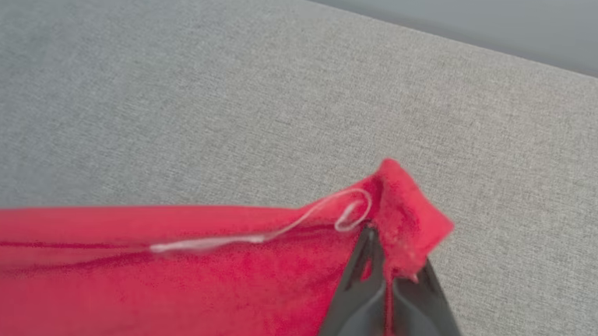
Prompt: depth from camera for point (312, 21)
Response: 300 millimeters.

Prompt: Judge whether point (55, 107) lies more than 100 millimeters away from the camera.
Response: Yes.

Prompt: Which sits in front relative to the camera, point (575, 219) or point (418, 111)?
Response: Point (575, 219).

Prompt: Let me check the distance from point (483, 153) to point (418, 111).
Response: 51 millimeters.

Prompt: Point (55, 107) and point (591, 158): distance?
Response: 355 millimeters.

